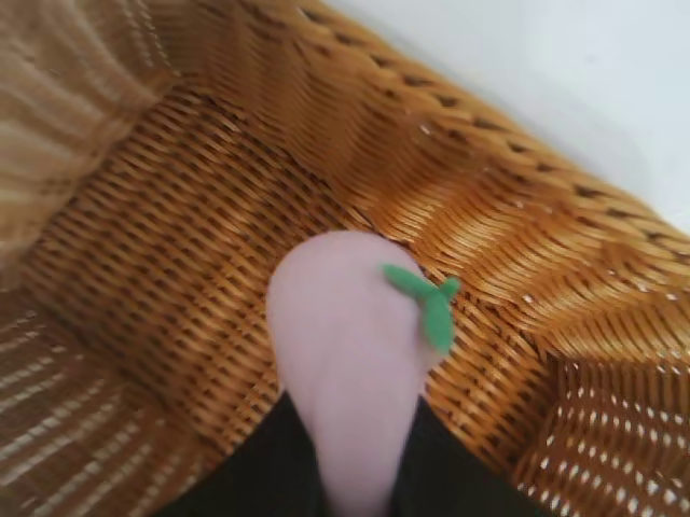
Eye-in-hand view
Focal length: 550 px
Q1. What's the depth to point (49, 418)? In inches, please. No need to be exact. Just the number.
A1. 4

